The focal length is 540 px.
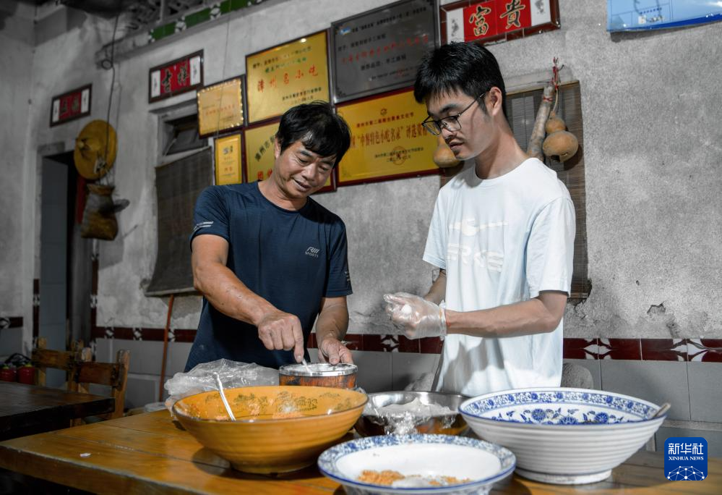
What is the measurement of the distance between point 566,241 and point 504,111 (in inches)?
20.7

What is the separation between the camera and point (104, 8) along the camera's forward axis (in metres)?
4.60

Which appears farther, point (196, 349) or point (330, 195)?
point (330, 195)

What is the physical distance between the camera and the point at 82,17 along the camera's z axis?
5145 millimetres

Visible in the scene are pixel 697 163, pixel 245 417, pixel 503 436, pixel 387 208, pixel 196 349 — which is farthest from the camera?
pixel 387 208

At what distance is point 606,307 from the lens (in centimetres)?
259

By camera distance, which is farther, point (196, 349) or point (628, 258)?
point (628, 258)

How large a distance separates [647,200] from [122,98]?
13.9 ft

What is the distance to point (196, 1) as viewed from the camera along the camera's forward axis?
433 centimetres

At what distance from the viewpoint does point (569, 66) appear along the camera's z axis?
2717 mm

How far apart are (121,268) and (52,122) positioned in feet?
5.84

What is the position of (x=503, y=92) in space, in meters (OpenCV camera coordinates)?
(0.45, -0.49, 1.73)

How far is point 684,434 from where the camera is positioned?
2389 mm

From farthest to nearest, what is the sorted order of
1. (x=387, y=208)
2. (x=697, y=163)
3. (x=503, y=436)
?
1. (x=387, y=208)
2. (x=697, y=163)
3. (x=503, y=436)

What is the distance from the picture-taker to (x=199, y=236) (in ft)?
6.38

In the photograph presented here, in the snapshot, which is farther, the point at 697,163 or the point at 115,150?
the point at 115,150

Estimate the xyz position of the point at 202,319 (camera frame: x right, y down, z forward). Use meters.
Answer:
(-0.60, 0.27, 2.05)

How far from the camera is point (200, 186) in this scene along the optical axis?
4086 millimetres

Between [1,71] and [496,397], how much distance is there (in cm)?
593

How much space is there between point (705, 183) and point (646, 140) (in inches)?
12.5

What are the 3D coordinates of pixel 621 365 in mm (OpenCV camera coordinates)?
(1219, 549, 2535)

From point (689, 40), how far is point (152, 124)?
3848mm

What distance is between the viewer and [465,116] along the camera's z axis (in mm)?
1686
